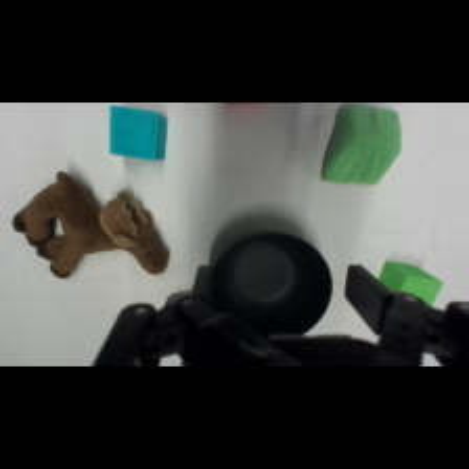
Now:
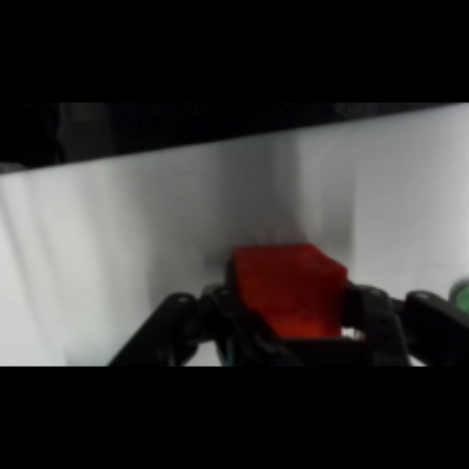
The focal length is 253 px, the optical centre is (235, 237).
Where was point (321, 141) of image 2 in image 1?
out of view
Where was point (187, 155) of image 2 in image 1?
out of view
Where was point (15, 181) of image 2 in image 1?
out of view
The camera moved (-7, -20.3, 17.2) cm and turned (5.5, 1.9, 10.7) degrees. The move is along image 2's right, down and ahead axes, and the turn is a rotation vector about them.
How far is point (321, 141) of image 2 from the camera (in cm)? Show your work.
In image 1: out of view, so can't triangulate
Depth by eye ≈ 16.4 cm
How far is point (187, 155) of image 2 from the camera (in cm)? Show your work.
In image 1: out of view, so can't triangulate
Depth by eye ≈ 15.8 cm
